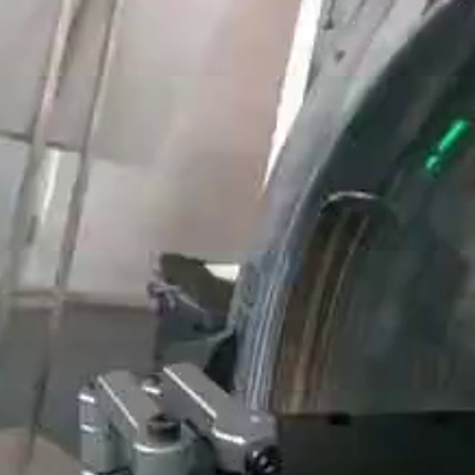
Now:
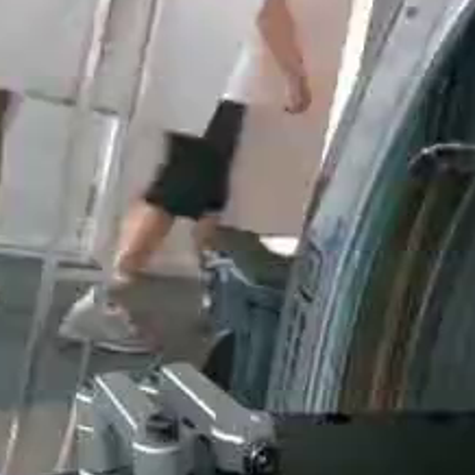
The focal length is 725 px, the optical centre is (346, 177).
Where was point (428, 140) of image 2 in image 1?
[336, 189]
